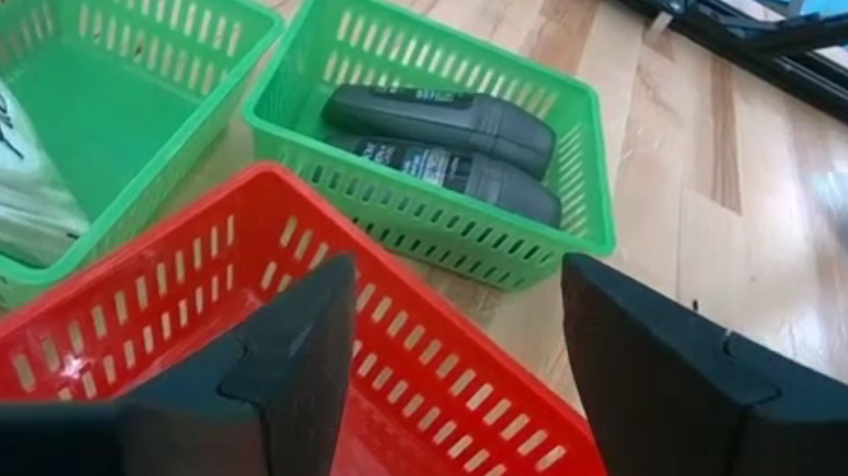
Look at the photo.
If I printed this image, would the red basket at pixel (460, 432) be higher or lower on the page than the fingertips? In the image, the red basket at pixel (460, 432) appears lower than the fingertips.
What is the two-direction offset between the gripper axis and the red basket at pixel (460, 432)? Shift 0.01 metres right and 0.10 metres down.
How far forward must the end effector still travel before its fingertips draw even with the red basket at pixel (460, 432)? Still 0.07 metres.
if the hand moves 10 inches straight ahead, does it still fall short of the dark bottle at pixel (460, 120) No
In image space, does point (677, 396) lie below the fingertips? Yes.
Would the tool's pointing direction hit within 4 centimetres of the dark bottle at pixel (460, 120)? Yes
